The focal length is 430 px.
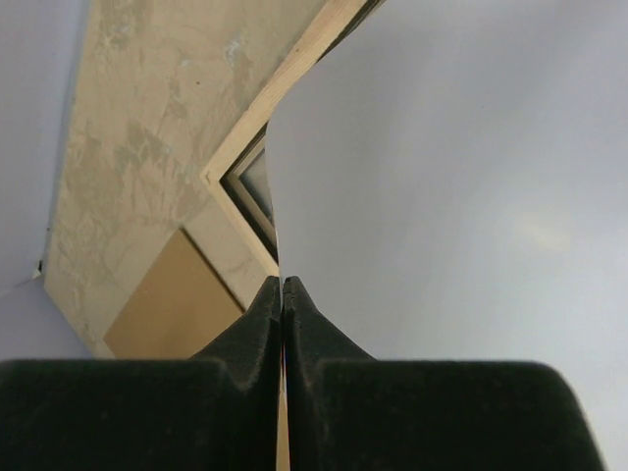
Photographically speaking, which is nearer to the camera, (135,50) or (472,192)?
(472,192)

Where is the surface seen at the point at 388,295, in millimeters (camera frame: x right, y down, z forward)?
(41, 34, 243)

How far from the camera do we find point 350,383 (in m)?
0.033

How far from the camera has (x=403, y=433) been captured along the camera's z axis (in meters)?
0.031

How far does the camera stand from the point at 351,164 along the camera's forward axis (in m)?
0.226

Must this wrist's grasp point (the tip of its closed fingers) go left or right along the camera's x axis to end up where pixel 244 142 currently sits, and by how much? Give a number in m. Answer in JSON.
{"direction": "left", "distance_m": 0.033}

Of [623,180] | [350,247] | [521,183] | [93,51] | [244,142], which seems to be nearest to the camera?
[623,180]

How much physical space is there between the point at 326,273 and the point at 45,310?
622mm

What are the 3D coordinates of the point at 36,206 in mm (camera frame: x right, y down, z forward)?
(-362, -38, 531)

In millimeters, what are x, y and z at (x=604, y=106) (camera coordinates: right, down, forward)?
(115, -51, 175)

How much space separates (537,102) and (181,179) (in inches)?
10.22

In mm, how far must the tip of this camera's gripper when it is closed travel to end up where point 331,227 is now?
92

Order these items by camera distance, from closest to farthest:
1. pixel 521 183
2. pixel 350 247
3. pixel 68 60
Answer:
pixel 521 183 → pixel 350 247 → pixel 68 60

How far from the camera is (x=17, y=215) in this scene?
51.9 centimetres

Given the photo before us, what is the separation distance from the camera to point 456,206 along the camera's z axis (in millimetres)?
221

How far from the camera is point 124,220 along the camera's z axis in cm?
42.4

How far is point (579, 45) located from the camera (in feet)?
0.563

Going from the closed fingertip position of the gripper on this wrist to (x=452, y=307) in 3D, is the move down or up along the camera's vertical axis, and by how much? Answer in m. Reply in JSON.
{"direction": "down", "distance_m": 0.022}

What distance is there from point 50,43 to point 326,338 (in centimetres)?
41.2

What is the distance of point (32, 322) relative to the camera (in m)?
0.644

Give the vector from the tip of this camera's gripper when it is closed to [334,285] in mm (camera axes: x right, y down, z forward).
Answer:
(22, 10, 93)

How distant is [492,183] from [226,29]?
0.184 m

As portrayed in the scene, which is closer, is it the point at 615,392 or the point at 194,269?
the point at 615,392

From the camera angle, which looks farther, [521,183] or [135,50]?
[135,50]

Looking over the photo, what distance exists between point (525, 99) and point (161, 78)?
0.249 metres

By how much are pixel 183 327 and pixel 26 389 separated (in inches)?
16.84

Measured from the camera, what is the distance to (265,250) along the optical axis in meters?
0.292
